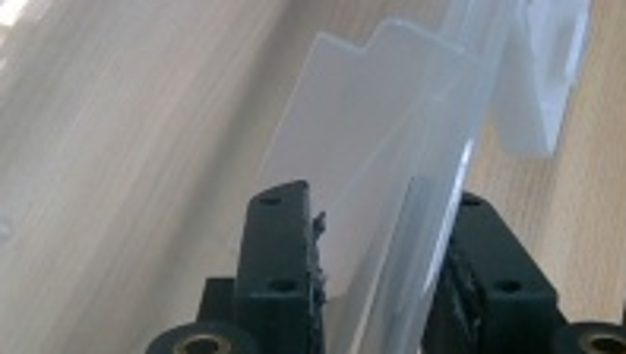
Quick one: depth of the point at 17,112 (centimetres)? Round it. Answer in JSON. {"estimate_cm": 18}
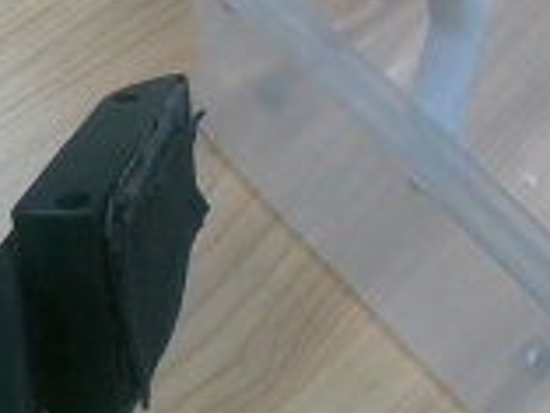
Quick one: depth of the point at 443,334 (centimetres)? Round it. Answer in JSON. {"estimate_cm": 21}
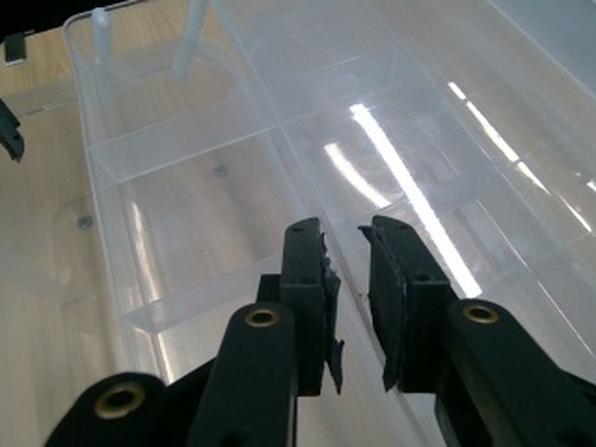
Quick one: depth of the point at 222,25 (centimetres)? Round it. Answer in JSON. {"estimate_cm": 46}
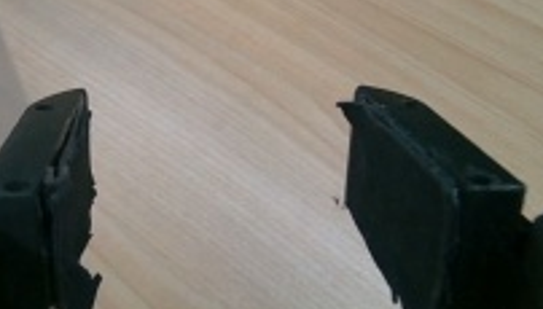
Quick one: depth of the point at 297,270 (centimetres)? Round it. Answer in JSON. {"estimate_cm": 23}
